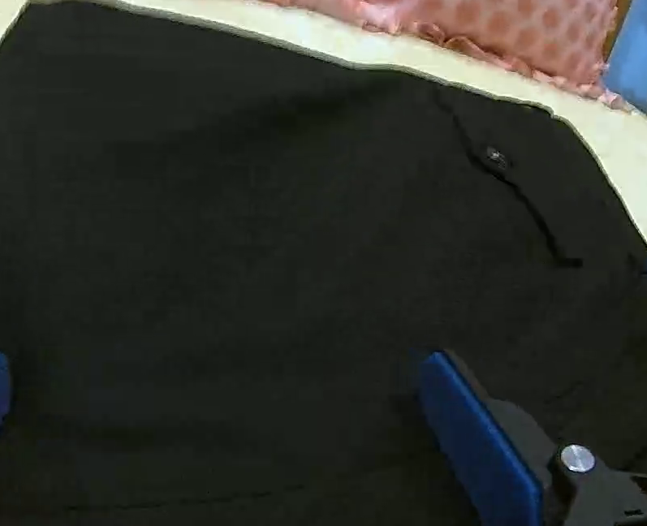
what is distance of the spot at pixel [485, 464] to the camera
1) 54.2 cm
2) 8.9 cm
3) 16.3 cm
4) 29.7 cm
Answer:
2
In this picture, how far from the camera is the spot at pixel [481, 78]?
1) 68.9 cm
2) 43.5 cm
3) 27.5 cm
4) 17.4 cm
Answer:
2
Tell me how far into the scene the spot at pixel [403, 406] sits, measured from the camera.
1) 22.7 cm
2) 13.0 cm
Answer:
2
What depth does the camera see the black pants near [260, 271] at?
1) 7.0 cm
2) 14.4 cm
Answer:
2
what's the real distance the spot at pixel [411, 289] to the black pants near [260, 271]
1) 1.2 cm
2) 4.9 cm
3) 2.4 cm
4) 0.6 cm
Answer:
2
Not the pixel distance, the real one: how far is the spot at pixel [481, 78] from the spot at pixel [264, 182]?
1) 16.0 cm
2) 7.3 cm
3) 76.8 cm
4) 35.0 cm
Answer:
4
